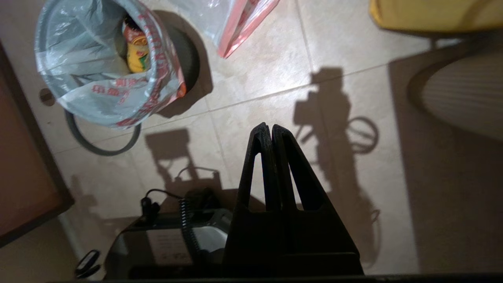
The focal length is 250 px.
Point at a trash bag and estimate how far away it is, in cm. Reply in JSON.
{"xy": [112, 96], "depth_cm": 51.8}
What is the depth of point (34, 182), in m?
0.809
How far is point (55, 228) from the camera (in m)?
0.904
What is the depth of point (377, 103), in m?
0.647
